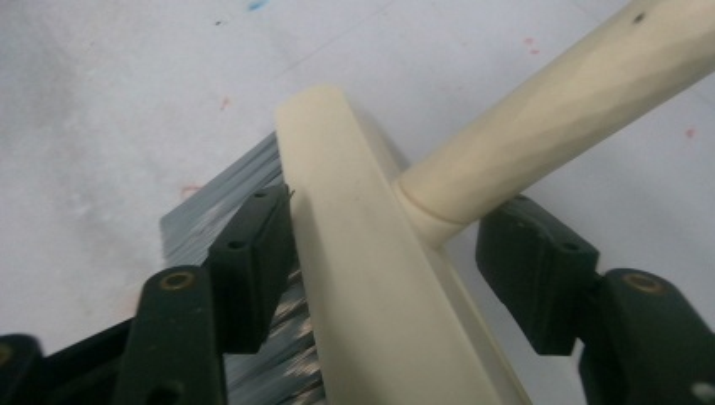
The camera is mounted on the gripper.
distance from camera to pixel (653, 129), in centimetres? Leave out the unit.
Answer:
15.1
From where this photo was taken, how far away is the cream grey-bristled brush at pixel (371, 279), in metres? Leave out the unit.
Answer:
0.078
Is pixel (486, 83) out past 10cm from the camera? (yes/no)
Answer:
Yes.
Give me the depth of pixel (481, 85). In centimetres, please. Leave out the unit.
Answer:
16.5
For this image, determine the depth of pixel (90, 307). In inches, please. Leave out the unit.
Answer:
5.9
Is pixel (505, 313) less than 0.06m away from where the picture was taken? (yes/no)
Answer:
No.
